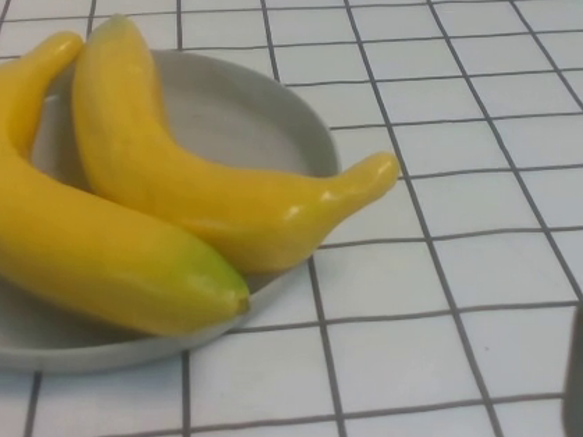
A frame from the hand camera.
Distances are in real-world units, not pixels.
**Distance between pixel (170, 337) and pixel (468, 63) please**
Roughly 0.244 m.

**So how far away from us is pixel (170, 337) in this picture?**
It's about 0.278 m away.

**Say how far pixel (361, 88) is from pixel (308, 209).**
My estimate is 0.160 m.

**What distance separates pixel (112, 405) from pixel (178, 80)?**
Estimated: 0.185 m.

**Am I right that pixel (468, 63) is closer to the camera than pixel (308, 209), or not? Answer yes or no.**
No

